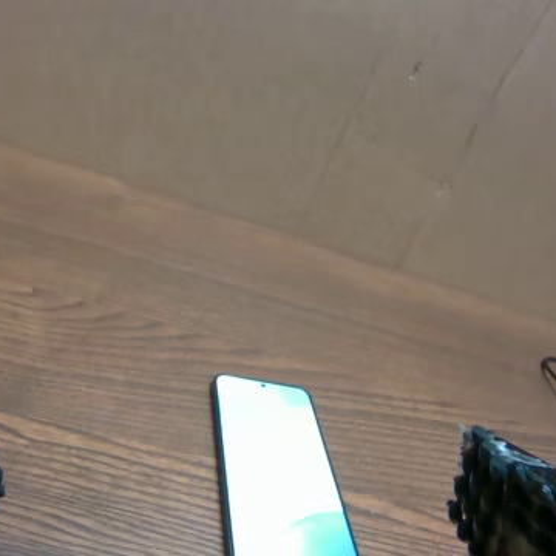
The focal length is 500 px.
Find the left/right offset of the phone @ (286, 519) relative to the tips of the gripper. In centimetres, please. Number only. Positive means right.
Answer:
+3.1
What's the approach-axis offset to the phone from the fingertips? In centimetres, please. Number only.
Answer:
12.1
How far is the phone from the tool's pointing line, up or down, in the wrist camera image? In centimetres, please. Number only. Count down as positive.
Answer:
+17.2
